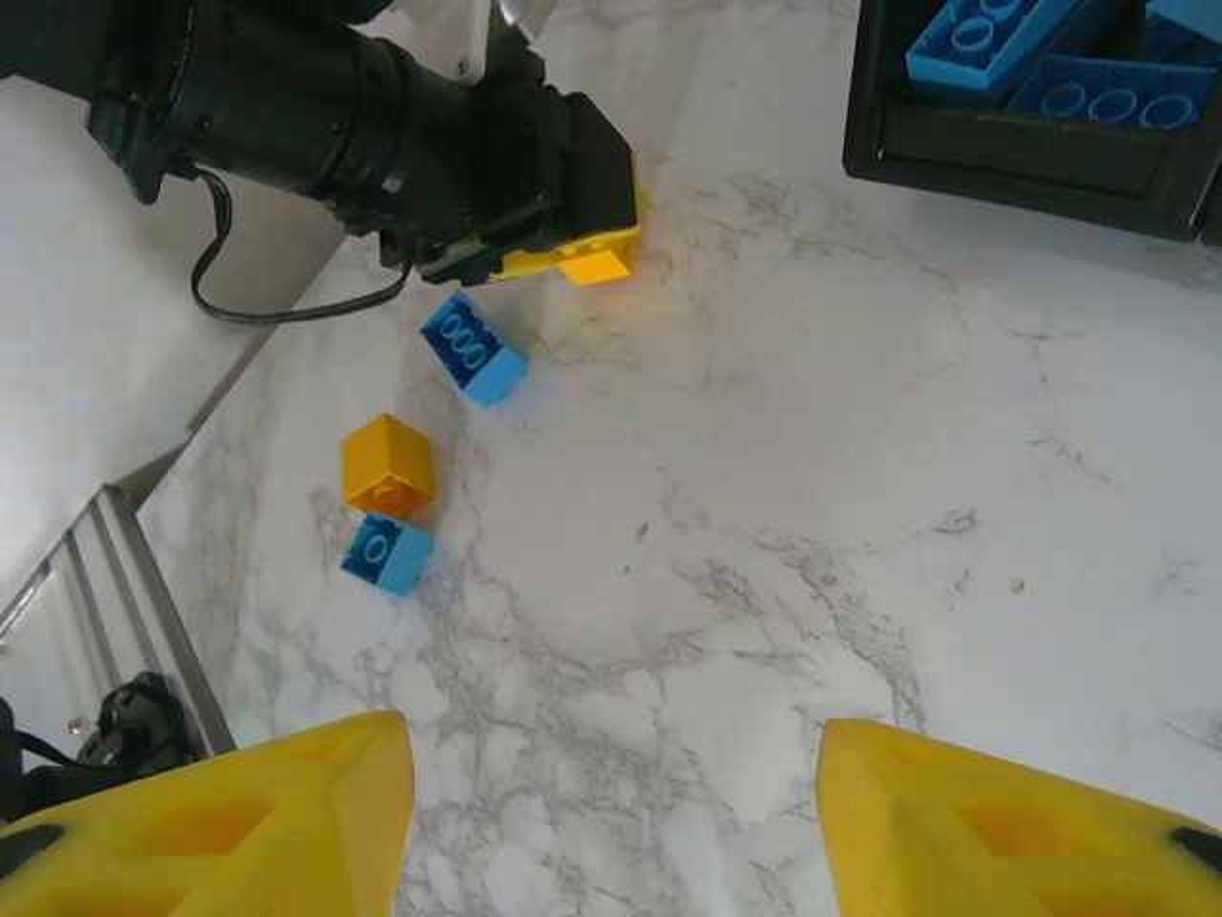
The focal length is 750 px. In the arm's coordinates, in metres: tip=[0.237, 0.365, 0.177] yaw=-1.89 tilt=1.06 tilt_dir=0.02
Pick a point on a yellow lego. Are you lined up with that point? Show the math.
Yellow lego: pixel (388, 457)
Going straight down, the gripper lands at: (904, 843)
Offset right in the image ~ -0.199 m
Offset up in the image ~ 0.168 m
Image right, in the arm's axes = (cos(yaw), sin(yaw)) = (cos(-1.89), sin(-1.89)) = (-0.314, -0.949)
Image up, in the arm's axes = (-sin(yaw), cos(yaw)) = (0.949, -0.314)
Move = offset right * image right + offset up * image up = -0.199 * (-0.314, -0.949) + 0.168 * (0.949, -0.314) = (0.222, 0.136) m
New position = tip + move = (0.237, 0.365) + (0.222, 0.136) = (0.459, 0.501) m
Distance to move = sqrt(0.222**2 + 0.136**2) = 0.260 m
Lined up (within 0.02 m)? 0.260 >= 0.02, so no
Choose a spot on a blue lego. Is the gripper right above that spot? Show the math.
Blue lego: pixel (485, 367)
Going straight down, the gripper lands at: (904, 843)
Offset right in the image ~ -0.149 m
Offset up in the image ~ 0.206 m
Image right, in the arm's axes = (cos(yaw), sin(yaw)) = (cos(-1.89), sin(-1.89)) = (-0.314, -0.949)
Image up, in the arm's axes = (-sin(yaw), cos(yaw)) = (0.949, -0.314)
Move = offset right * image right + offset up * image up = -0.149 * (-0.314, -0.949) + 0.206 * (0.949, -0.314) = (0.242, 0.077) m
New position = tip + move = (0.237, 0.365) + (0.242, 0.077) = (0.479, 0.442) m
Distance to move = sqrt(0.242**2 + 0.077**2) = 0.254 m
Lined up (within 0.02 m)? 0.254 >= 0.02, so no
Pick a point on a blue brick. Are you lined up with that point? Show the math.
Blue brick: pixel (1165, 96)
Going straight down, the gripper lands at: (904, 843)
Offset right in the image ~ 0.126 m
Offset up in the image ~ 0.206 m
Image right, in the arm's axes = (cos(yaw), sin(yaw)) = (cos(-1.89), sin(-1.89)) = (-0.314, -0.949)
Image up, in the arm's axes = (-sin(yaw), cos(yaw)) = (0.949, -0.314)
Move = offset right * image right + offset up * image up = 0.126 * (-0.314, -0.949) + 0.206 * (0.949, -0.314) = (0.156, -0.184) m
New position = tip + move = (0.237, 0.365) + (0.156, -0.184) = (0.393, 0.181) m
Distance to move = sqrt(0.156**2 + (-0.184)**2) = 0.241 m
Lined up (within 0.02 m)? 0.241 >= 0.02, so no
